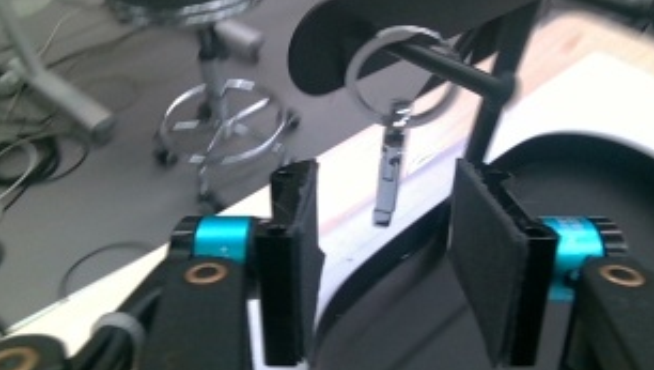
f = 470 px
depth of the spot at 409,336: 10.1 inches
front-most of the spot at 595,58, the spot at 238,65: the spot at 595,58
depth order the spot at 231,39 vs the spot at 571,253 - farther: the spot at 231,39
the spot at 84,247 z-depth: 43.0 inches
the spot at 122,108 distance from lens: 56.5 inches
